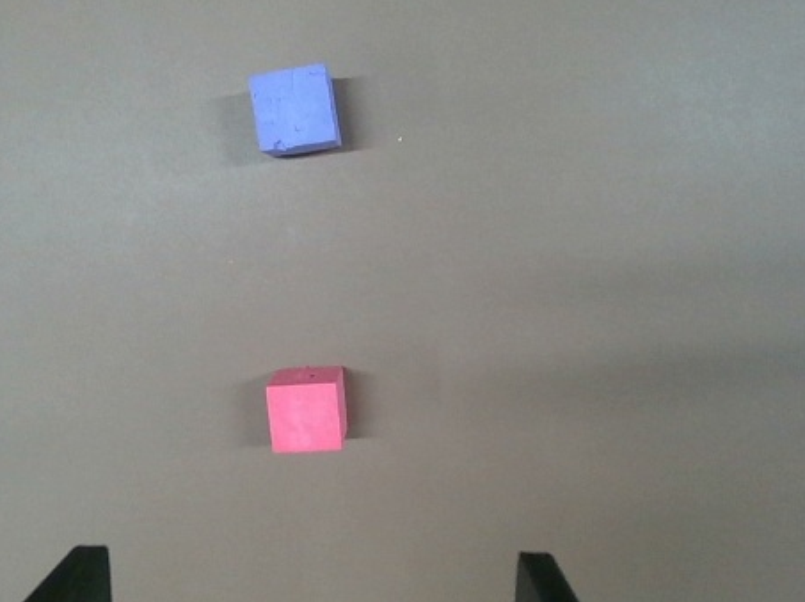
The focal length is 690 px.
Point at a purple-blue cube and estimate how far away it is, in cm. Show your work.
Position in the image: (295, 110)
Endpoints: (288, 67), (301, 155)
Apparent size = √((301 - 288)² + (155 - 67)²) = 89 px
Real size ≈ 6.7 cm
Distance = focal length × real size / apparent size = 690 × 6.7 / 89 = 51.9 cm
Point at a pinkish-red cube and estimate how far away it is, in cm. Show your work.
Position in the image: (306, 414)
Endpoints: (268, 412), (346, 408)
Apparent size = √((346 - 268)² + (412 - 408)²) = 78 px
Real size ≈ 6.5 cm
Distance = focal length × real size / apparent size = 690 × 6.5 / 78 = 57.5 cm
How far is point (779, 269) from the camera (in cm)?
58.9
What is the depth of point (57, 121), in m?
0.601
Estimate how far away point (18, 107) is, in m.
0.600
